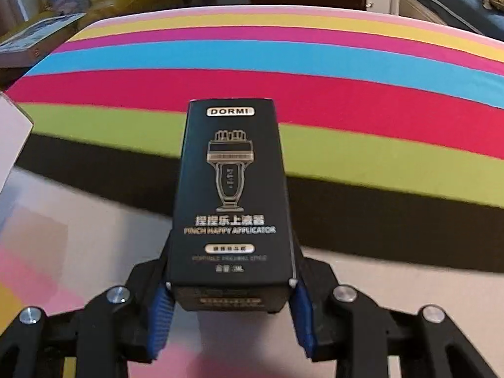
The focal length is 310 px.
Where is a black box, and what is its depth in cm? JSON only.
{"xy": [232, 237], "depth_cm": 9.2}
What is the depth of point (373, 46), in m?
0.26
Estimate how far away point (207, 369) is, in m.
0.10
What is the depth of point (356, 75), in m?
0.23
